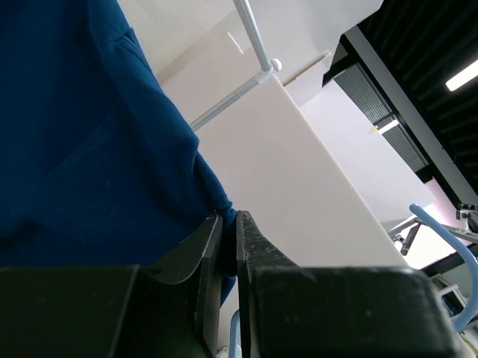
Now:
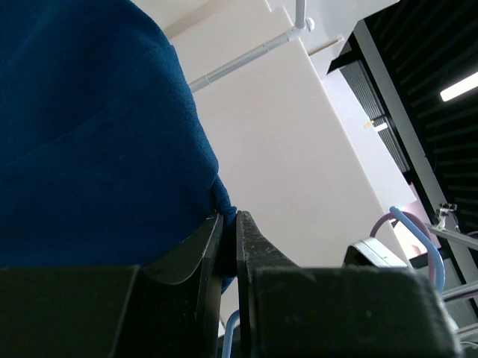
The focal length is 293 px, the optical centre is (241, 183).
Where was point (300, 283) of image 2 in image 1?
on the gripper
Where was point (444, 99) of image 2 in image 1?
[451, 89]
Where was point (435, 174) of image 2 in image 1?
[456, 165]
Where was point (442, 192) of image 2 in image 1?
[468, 183]
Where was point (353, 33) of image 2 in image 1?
[347, 38]
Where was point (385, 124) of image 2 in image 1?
[394, 122]
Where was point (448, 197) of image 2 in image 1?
[475, 187]
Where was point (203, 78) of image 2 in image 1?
hidden
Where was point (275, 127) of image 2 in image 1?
[263, 163]
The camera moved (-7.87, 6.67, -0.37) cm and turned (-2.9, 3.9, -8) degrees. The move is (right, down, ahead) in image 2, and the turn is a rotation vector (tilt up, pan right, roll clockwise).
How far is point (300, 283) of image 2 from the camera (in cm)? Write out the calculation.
Same point in image 1: it moves with the camera, so can't triangulate
Estimated depth ≈ 3.3 cm
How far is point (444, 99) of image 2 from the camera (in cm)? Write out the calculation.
Same point in image 1: (451, 89)
Lens distortion: small
Corrected for the turn = (451, 89) rotated by (2.9, -3.9, 8) degrees = (436, 105)
Parallax in x = 436 − 444 = -8 px, too small to triangulate
Estimated depth ≈ 279.7 cm
